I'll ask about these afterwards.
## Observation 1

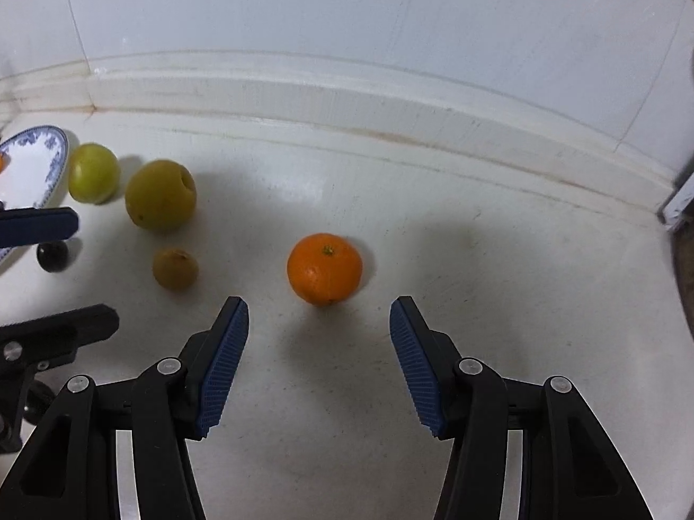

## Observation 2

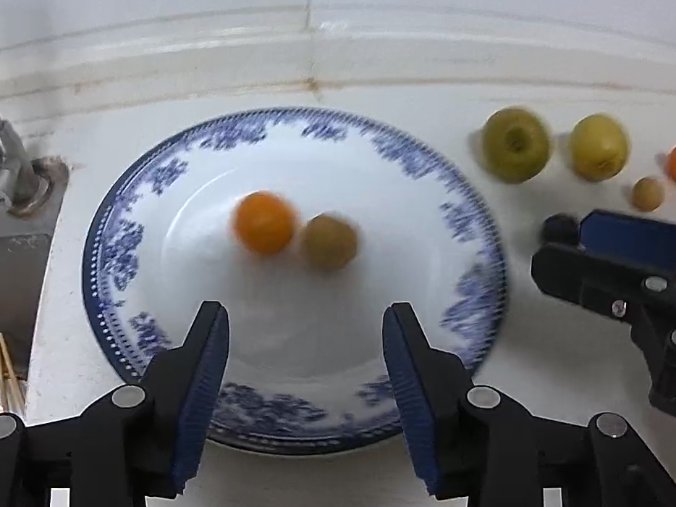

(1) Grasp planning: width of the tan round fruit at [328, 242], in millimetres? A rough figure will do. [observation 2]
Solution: around 27 mm
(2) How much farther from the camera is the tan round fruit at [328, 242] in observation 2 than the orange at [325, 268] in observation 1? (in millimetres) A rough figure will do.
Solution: 41 mm
